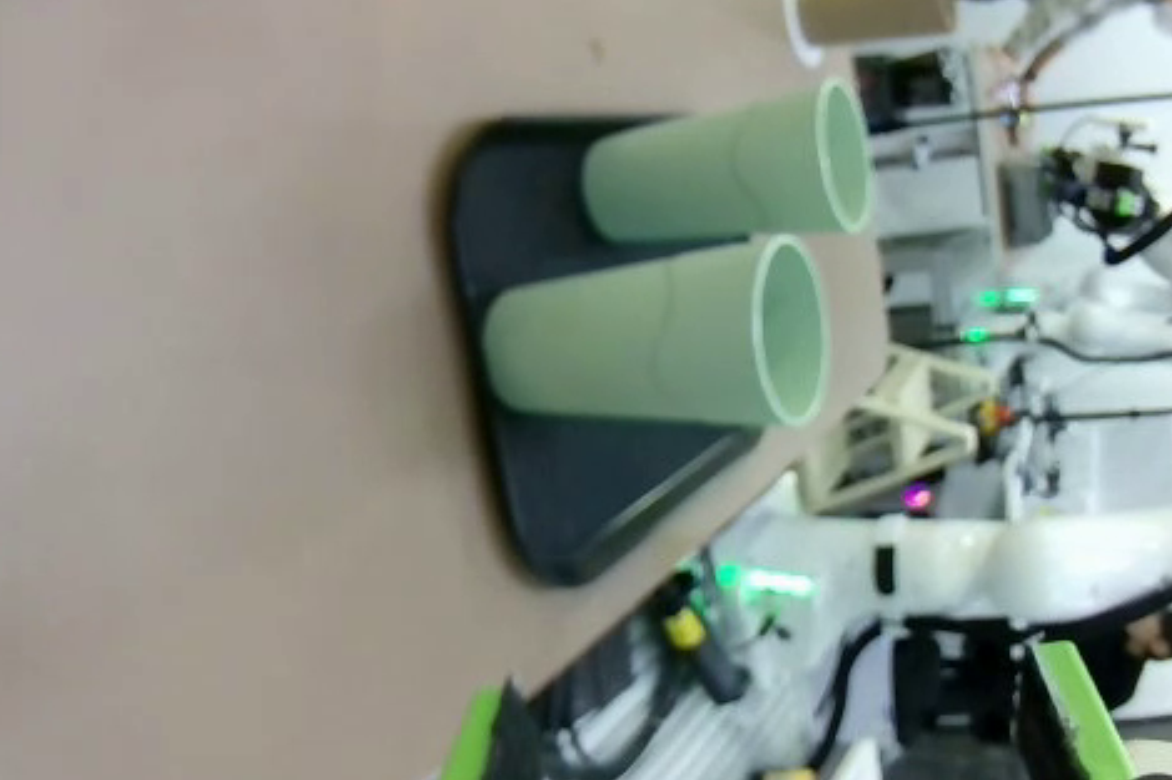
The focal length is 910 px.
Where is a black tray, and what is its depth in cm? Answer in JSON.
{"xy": [554, 487], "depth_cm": 50.5}
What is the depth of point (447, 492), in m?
0.432
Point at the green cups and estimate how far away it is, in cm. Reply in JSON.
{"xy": [664, 340], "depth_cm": 40.1}
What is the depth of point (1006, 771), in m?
3.167
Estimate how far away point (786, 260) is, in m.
0.435
